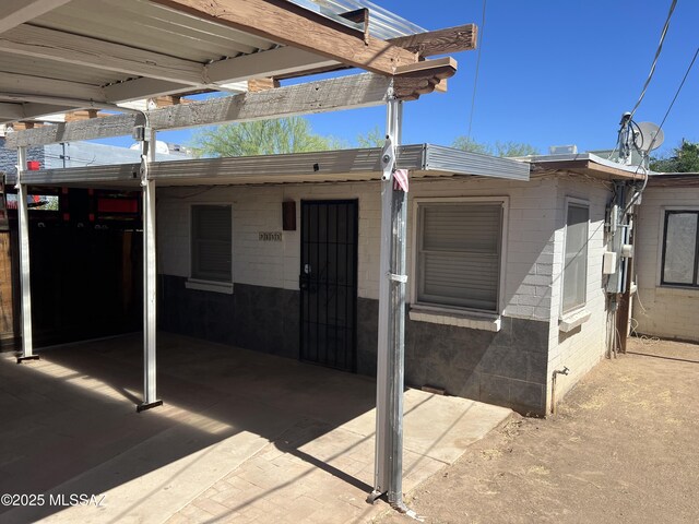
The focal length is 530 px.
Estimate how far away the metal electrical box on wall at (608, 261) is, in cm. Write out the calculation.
Opposite edges: (610, 251), (609, 275)
Actual span ~ 32.9 cm
Span in the image = sqrt((610 - 609)**2 + (275 - 251)**2) = 24 px
Depth = focal length * actual span / span in the image = 530 * 32.9 / 24 = 726.5 cm
